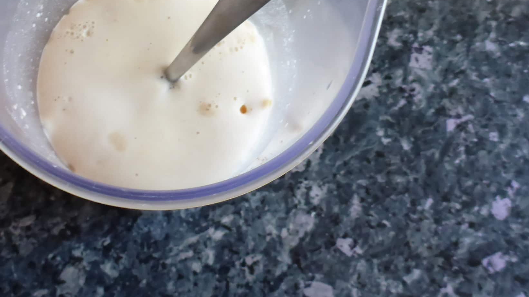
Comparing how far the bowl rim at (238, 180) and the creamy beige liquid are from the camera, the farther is the creamy beige liquid.
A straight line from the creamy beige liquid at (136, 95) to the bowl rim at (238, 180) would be 66 millimetres long.
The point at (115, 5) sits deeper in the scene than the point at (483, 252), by 38 millimetres.
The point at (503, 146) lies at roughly 247 millimetres from the camera.
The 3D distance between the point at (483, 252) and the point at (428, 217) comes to 18 millimetres.
